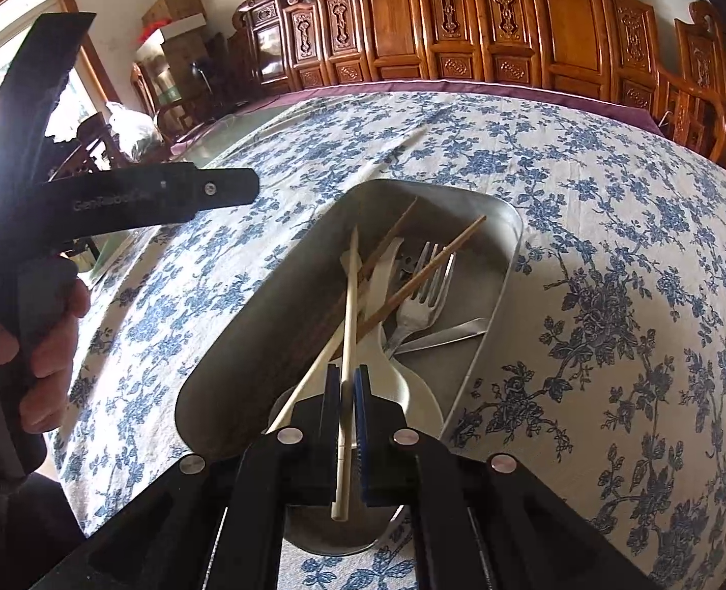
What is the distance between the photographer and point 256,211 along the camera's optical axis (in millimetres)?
337

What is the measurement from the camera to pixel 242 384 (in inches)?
6.70

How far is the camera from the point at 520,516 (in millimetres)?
48

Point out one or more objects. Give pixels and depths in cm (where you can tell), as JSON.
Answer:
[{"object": "white chopstick", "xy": [349, 321]}, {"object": "white spoon", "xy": [414, 387], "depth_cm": 14.8}, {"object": "fork", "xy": [424, 291], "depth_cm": 19.6}, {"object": "knife", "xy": [449, 334], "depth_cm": 18.1}, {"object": "metal tray", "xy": [266, 311], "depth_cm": 17.7}]

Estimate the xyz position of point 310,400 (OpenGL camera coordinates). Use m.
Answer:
(-0.017, -0.035, -0.100)

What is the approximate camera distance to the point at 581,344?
15.9cm

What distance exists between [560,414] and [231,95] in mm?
1943

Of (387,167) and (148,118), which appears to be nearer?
(387,167)

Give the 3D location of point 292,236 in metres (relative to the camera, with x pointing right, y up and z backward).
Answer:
(-0.065, 0.054, -0.283)

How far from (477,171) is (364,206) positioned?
0.154 metres

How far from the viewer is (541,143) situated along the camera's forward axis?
316 mm

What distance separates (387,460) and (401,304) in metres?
0.132

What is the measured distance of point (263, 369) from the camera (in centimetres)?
18.4

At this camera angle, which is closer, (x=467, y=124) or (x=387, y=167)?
(x=387, y=167)

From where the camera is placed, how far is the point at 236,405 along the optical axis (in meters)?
0.167

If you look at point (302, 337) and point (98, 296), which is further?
point (98, 296)

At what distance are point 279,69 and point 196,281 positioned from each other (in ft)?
5.105

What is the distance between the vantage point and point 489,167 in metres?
0.296
